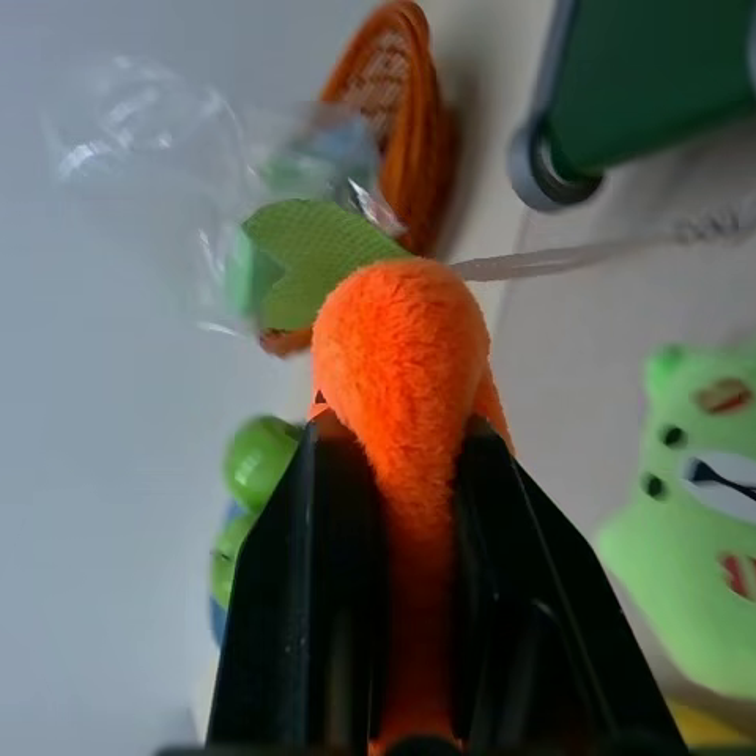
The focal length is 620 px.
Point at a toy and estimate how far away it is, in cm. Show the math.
Location: (725, 536)
Edge pixels: (718, 355), (718, 690)
Apparent size = 690 - 355 = 335 px
Physical size ≈ 8.4 cm
Distance from the camera = focal length * physical size / apparent size = 620 * 8.4 / 335 = 15.5 cm
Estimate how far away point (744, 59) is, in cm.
14.9
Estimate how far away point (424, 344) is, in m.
0.07
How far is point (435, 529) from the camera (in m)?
0.07
